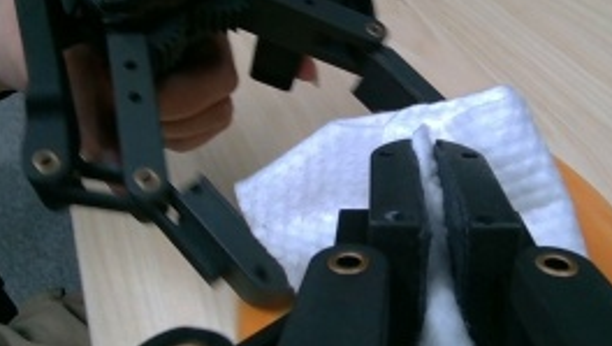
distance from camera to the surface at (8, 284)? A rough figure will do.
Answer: 116 centimeters
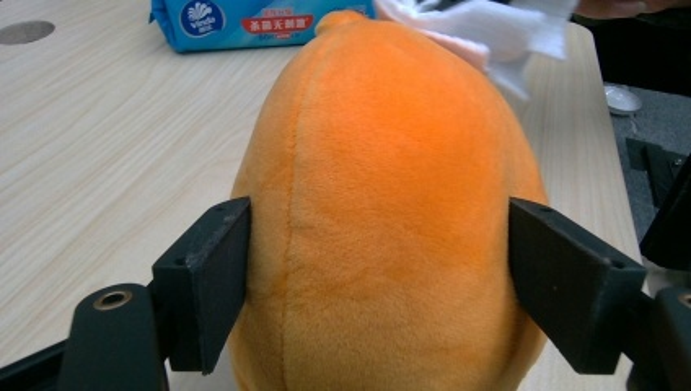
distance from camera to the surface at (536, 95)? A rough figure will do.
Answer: 28 centimeters
